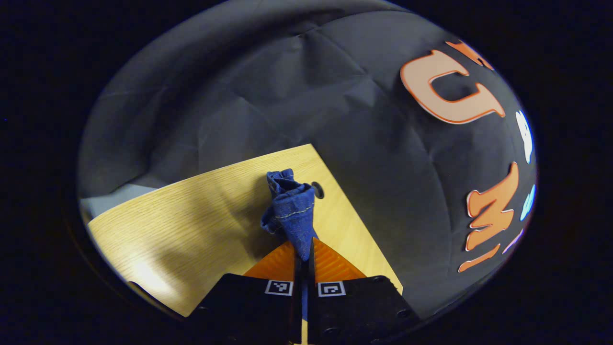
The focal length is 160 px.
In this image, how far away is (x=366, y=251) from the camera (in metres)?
0.500

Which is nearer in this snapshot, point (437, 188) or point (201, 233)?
point (201, 233)

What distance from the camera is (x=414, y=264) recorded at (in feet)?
1.666

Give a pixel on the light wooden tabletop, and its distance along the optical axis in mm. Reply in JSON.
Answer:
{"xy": [191, 216], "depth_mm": 151}

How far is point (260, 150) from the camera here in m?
0.599

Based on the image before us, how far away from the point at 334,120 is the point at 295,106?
0.138 metres

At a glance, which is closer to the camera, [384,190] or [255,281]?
[255,281]

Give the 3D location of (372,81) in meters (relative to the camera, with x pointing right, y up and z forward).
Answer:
(0.194, 0.316, 0.338)

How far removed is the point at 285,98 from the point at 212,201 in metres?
0.420

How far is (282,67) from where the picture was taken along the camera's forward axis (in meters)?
0.351

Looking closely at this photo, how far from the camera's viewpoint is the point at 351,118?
428 mm

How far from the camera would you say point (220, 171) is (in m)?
0.216

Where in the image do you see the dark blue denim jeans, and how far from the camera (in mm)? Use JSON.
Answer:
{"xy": [291, 211], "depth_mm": 121}

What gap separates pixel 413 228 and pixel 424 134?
40.1 centimetres

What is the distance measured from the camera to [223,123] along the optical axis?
504 millimetres

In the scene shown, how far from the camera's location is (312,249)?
116mm

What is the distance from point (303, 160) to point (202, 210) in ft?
1.052

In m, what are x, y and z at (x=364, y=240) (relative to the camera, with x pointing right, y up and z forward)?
(0.226, -0.287, 0.527)

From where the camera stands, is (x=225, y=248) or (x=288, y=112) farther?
(x=288, y=112)
